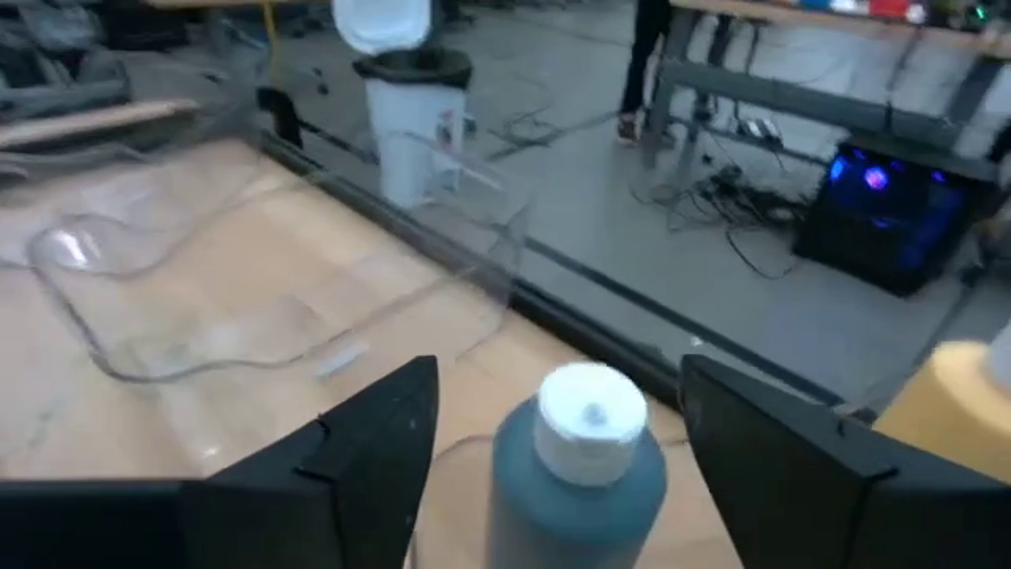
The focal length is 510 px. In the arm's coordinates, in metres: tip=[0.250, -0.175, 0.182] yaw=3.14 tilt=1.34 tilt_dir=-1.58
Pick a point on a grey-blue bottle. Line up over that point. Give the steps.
Grey-blue bottle: at (563, 523)
Going straight down, the gripper lands at: (547, 468)
Offset right in the picture ≈ 0.004 m
Offset up in the picture ≈ -0.007 m
Picture right, in the arm's axes = (cos(yaw), sin(yaw)) = (cos(3.14), sin(3.14)) = (-1.000, 0.002)
Picture up, in the arm's axes = (-sin(yaw), cos(yaw)) = (-0.002, -1.000)
Move = offset right × picture right + offset up × picture up = 0.004 × (-1.000, 0.002) + (-0.007) × (-0.002, -1.000) = (-0.004, 0.007) m
Goal = tip + move = (0.250, -0.175) + (-0.004, 0.007) = (0.246, -0.168) m
Length of the move = √((-0.004)² + 0.007²) = 0.008 m
Already lined up (within 0.02 m)? 0.008 < 0.02, so yes
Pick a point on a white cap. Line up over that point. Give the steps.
White cap: at (591, 402)
Going straight down, the gripper lands at: (547, 468)
Offset right in the picture ≈ 0.011 m
Offset up in the picture ≈ 0.011 m
Picture right, in the arm's axes = (cos(yaw), sin(yaw)) = (cos(3.14), sin(3.14)) = (-1.000, 0.002)
Picture up, in the arm's axes = (-sin(yaw), cos(yaw)) = (-0.002, -1.000)
Move = offset right × picture right + offset up × picture up = 0.011 × (-1.000, 0.002) + 0.011 × (-0.002, -1.000) = (-0.011, -0.011) m
Goal = tip + move = (0.250, -0.175) + (-0.011, -0.011) = (0.239, -0.186) m
Length of the move = √((-0.011)² + (-0.011)²) = 0.016 m
Already lined up (within 0.02 m)? 0.016 < 0.02, so yes
